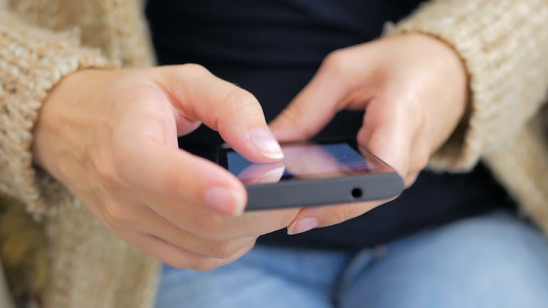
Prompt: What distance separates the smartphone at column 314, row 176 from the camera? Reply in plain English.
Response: 29.2cm, roughly.

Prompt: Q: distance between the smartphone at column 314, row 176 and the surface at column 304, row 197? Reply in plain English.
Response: My estimate is 1.5cm.

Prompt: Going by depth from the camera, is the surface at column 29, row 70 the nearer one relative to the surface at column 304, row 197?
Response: No.

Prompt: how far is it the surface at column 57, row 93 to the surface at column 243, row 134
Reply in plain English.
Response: Straight line: 11.4cm.

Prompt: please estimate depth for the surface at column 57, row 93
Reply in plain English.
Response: 36.8cm from the camera.

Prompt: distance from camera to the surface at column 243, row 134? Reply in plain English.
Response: Roughly 30.6cm.

